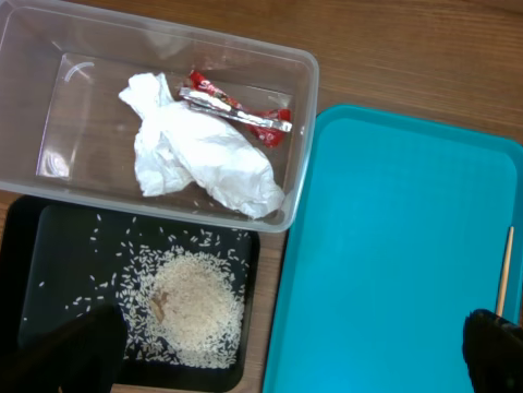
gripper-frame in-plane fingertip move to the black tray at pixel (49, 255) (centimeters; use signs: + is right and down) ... (-28.7, 16.6)
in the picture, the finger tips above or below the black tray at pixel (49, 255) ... below
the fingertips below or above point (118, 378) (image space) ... above
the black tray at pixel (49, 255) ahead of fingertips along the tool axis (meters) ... 0.263
